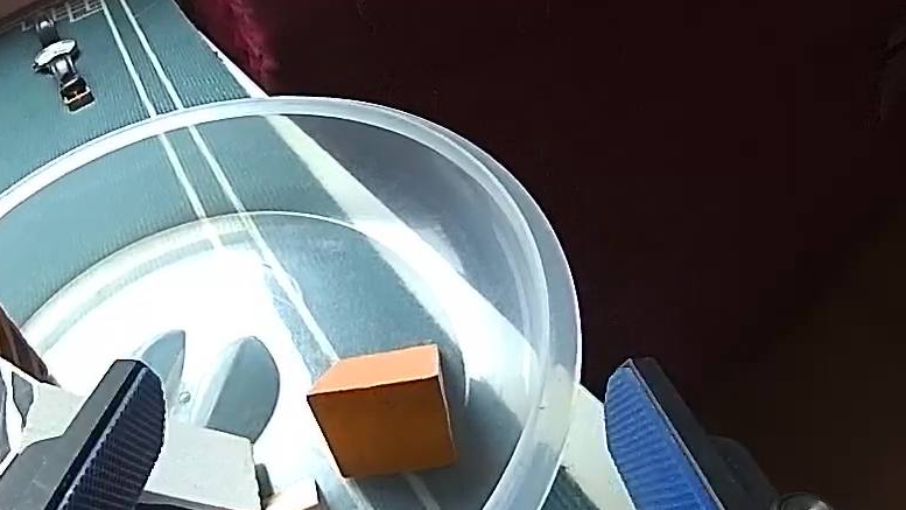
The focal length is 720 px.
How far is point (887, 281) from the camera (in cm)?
88.3
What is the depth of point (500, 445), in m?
0.177
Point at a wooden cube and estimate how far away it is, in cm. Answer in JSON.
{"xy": [381, 411], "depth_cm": 15.8}
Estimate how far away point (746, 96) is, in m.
0.602
